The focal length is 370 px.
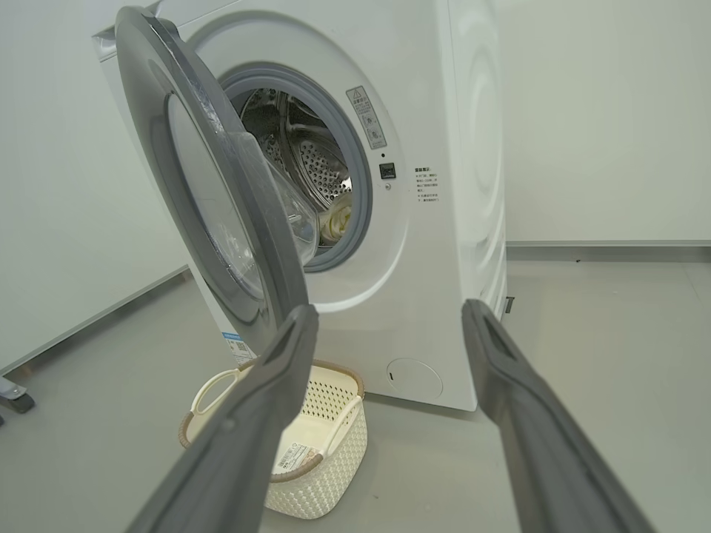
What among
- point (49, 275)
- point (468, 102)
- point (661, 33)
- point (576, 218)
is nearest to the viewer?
point (468, 102)

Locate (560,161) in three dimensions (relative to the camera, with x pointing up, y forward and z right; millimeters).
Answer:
(293, 961, 566)

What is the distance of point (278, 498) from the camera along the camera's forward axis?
1.676 ft

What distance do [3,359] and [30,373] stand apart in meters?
0.093

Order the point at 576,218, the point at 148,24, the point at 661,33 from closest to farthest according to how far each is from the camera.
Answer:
the point at 148,24
the point at 661,33
the point at 576,218

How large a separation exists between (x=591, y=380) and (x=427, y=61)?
66.3 cm

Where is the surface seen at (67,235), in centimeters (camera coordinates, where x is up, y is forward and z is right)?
(10.4, 130.2, -96.2)

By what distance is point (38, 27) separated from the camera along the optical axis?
45.88 inches

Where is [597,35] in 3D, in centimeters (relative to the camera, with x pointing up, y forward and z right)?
(55.6, 80.7, 57.7)

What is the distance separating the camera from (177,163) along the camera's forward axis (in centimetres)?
65.9

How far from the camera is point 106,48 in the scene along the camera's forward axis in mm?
614

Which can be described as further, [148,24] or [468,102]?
[468,102]

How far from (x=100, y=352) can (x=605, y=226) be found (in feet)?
5.321

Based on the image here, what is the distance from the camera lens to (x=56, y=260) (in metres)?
1.282

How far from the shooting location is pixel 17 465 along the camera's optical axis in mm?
856

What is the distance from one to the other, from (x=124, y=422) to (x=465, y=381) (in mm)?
799

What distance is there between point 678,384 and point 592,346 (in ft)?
0.559

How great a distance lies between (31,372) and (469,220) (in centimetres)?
146.3

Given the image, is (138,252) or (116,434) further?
(138,252)

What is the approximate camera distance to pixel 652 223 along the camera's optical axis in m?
0.939

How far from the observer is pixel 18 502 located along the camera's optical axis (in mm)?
753

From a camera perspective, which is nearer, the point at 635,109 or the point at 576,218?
the point at 635,109

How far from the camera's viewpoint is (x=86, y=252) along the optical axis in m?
1.352
